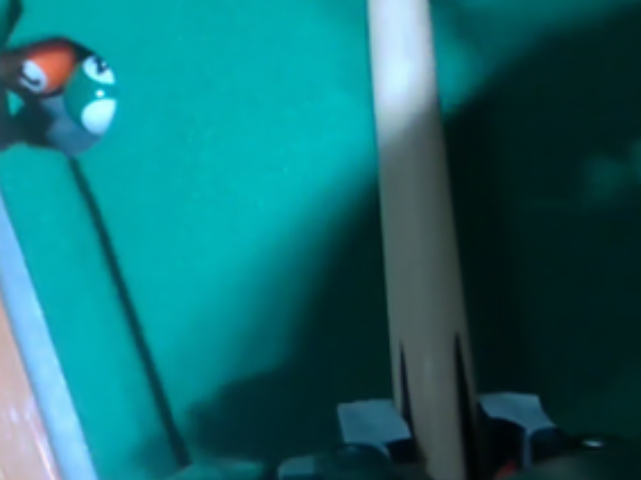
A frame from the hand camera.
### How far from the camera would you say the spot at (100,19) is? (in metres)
0.282 metres

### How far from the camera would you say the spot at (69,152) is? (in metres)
0.283 metres

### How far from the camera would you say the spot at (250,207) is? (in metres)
0.281 metres

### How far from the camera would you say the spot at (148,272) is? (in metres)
0.277 metres

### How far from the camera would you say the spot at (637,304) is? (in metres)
0.288 metres

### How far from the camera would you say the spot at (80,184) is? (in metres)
0.270 metres

